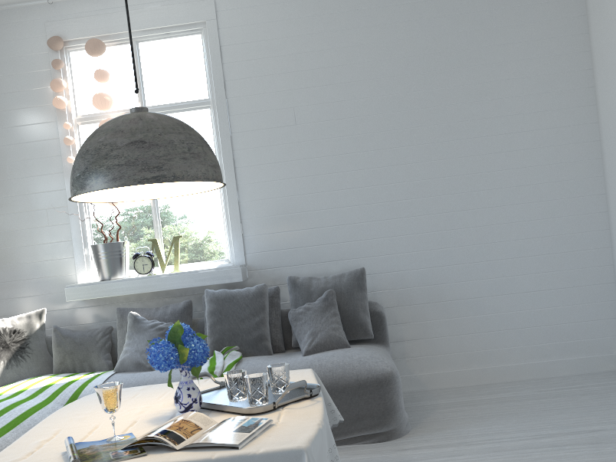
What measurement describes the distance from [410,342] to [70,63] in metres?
3.80

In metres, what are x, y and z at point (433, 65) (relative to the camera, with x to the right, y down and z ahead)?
(1.05, -1.38, 5.76)

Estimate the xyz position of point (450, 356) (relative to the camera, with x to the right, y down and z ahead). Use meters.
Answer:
(1.20, 1.06, 5.71)

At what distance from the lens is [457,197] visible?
573cm

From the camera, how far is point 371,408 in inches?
171

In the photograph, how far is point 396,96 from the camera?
5770 millimetres

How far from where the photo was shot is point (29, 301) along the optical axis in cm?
589

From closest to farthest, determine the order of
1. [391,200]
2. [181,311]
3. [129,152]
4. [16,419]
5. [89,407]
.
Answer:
[129,152], [89,407], [16,419], [181,311], [391,200]

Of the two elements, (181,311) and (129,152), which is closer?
(129,152)

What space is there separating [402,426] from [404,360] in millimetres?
1337

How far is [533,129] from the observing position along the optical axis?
5708 mm

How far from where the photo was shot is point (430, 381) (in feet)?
18.7

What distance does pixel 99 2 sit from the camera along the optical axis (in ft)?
19.4

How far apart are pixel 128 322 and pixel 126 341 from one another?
0.53 feet

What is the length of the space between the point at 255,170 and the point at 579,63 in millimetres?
2825

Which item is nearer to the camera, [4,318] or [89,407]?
[89,407]

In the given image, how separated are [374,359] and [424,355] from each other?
4.17 ft

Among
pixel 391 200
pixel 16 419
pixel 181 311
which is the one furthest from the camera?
pixel 391 200

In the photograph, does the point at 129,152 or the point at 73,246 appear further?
the point at 73,246

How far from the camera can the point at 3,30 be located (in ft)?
19.5

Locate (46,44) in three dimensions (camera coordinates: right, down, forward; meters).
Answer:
(-2.26, -1.60, 5.92)

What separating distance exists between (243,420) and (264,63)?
4.09 meters

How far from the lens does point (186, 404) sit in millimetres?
2579
